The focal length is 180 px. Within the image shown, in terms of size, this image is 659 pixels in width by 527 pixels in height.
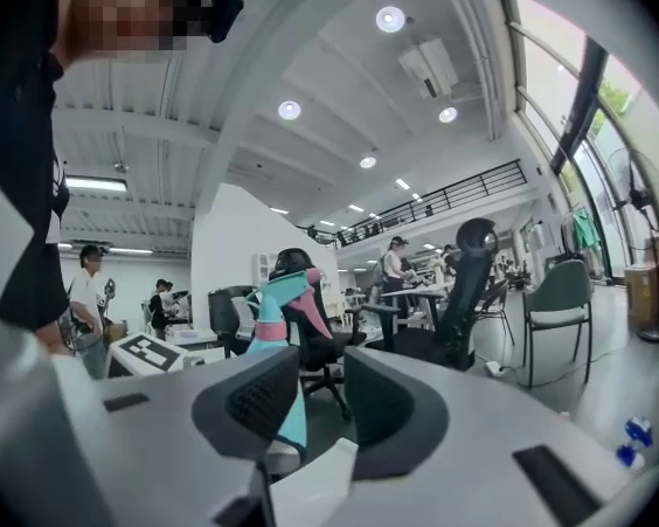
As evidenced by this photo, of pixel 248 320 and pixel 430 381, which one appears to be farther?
pixel 248 320

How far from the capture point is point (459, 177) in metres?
4.153

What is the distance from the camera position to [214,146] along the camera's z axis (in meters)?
1.387

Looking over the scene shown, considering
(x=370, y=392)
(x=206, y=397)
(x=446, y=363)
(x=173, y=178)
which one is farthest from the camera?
(x=173, y=178)

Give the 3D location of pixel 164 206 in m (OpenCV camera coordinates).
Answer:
(-2.918, -1.006, 2.294)

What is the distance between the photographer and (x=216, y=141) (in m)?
1.376

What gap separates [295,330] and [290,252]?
1.778 ft

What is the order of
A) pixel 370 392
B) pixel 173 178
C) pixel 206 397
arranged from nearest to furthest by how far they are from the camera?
1. pixel 206 397
2. pixel 370 392
3. pixel 173 178

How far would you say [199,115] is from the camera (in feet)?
3.679

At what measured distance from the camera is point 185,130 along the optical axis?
3.758 feet

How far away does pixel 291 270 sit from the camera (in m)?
1.152

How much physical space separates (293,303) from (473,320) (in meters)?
1.022

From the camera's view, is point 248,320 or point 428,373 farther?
point 248,320

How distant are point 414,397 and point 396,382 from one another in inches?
0.45

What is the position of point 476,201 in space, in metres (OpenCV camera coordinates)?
(4.097, -1.686, 3.961)

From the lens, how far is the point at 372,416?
7.4cm

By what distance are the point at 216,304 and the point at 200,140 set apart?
2.147 meters

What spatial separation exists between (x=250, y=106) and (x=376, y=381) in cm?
176.6

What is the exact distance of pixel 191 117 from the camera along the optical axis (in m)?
1.105

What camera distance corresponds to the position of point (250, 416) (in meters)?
0.060

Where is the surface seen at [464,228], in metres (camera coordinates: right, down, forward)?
(0.625, -0.158, 0.699)

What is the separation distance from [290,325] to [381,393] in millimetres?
1204

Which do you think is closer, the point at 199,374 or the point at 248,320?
the point at 199,374
